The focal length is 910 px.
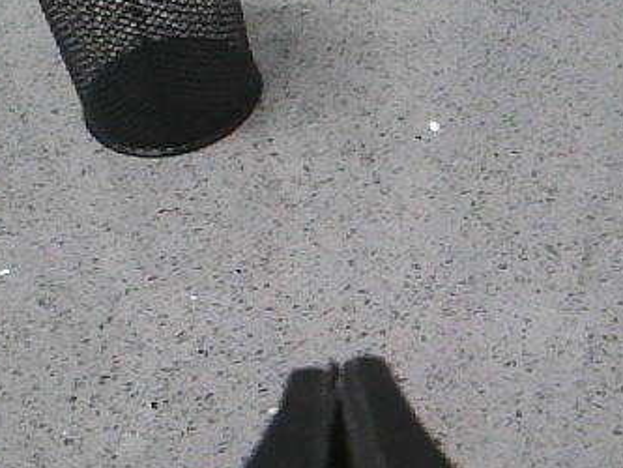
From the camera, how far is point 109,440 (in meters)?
0.31

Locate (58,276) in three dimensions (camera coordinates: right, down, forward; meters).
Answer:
(-0.097, 0.016, 0.358)

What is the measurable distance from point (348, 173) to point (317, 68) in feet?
0.23

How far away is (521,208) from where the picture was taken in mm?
351

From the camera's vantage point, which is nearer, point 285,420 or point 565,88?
point 285,420

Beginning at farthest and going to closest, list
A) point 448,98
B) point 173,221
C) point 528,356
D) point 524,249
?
1. point 448,98
2. point 173,221
3. point 524,249
4. point 528,356

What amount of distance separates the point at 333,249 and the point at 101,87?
117 millimetres

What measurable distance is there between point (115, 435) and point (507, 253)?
0.498 feet

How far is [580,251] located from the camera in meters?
0.33

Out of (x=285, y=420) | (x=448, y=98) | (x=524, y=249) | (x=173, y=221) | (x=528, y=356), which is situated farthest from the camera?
(x=448, y=98)

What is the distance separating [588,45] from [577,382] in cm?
17.5

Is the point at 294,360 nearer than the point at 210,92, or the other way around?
the point at 294,360

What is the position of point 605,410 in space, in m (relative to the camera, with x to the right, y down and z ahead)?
(0.093, 0.056, 0.293)

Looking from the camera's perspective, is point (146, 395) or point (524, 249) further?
point (524, 249)

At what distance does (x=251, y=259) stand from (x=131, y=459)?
0.284 feet

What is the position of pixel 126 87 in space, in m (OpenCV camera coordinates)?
(-0.074, -0.059, 0.369)

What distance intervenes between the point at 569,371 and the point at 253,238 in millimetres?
128

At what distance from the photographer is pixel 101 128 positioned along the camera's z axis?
1.299 ft

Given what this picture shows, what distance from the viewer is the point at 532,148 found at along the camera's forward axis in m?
0.37

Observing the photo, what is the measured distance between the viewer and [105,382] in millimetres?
323

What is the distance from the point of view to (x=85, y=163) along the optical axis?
0.40 metres

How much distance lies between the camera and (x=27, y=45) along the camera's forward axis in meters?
0.46

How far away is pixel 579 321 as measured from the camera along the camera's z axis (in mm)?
315
